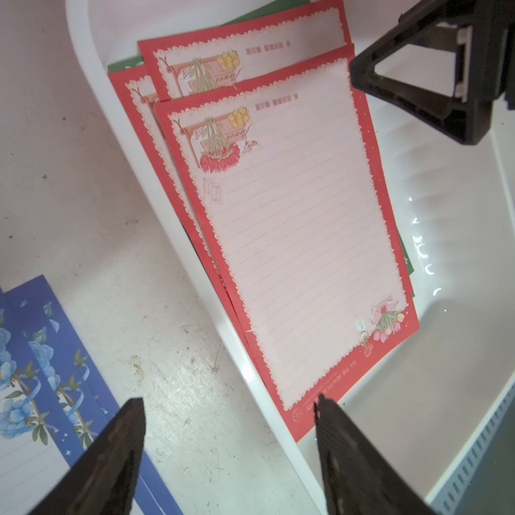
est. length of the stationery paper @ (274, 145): 25.1 centimeters
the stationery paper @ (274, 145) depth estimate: 21.9 centimeters
